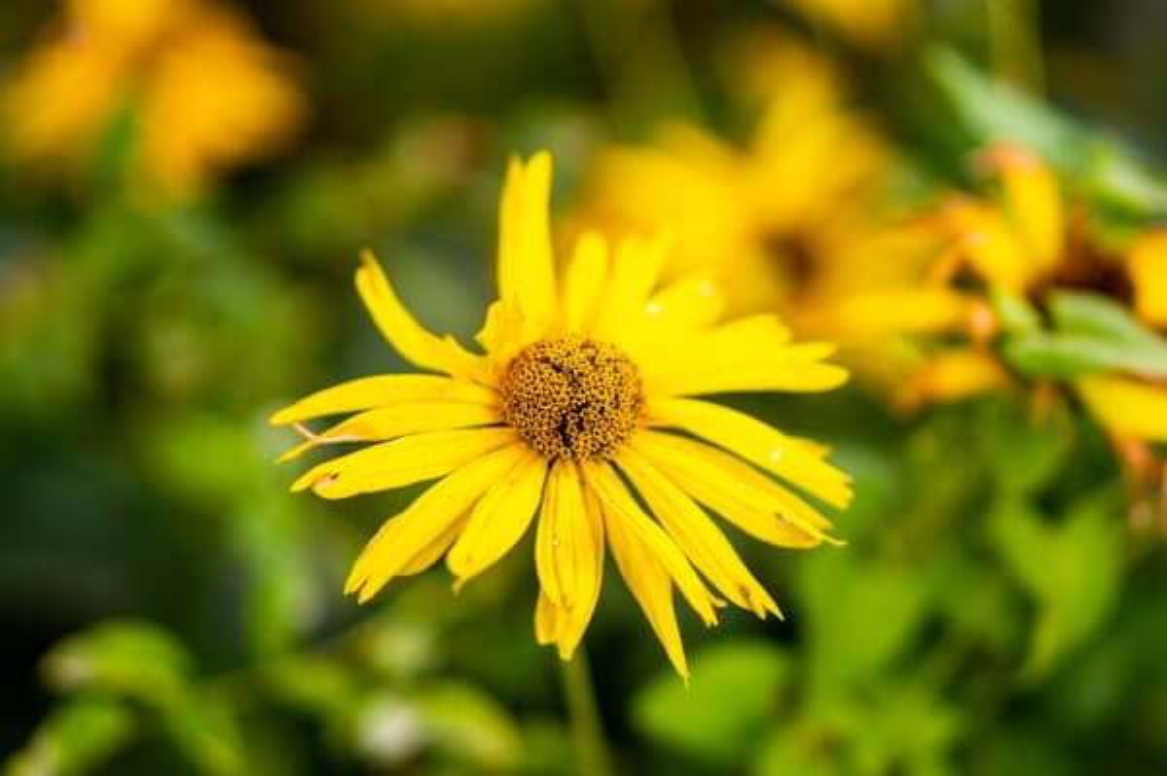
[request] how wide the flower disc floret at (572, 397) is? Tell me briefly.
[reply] Maybe 1.7 centimetres.
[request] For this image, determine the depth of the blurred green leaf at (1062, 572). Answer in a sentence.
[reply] Its depth is about 30.4 centimetres.
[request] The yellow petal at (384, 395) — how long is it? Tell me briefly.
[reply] close to 2.6 centimetres
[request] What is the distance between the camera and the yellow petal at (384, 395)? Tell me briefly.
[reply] Roughly 25.4 centimetres.
